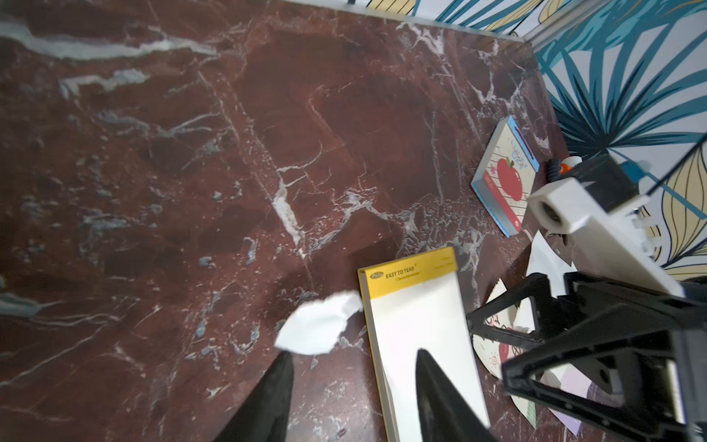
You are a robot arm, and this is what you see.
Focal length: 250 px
- Gripper aimed at the small torn white scrap, within 3 centimeters? Write 1 for yes and 0 for no.
= 0
- What's the camera depth reading for the small torn white scrap? Report lengths in centimeters.
= 17.1
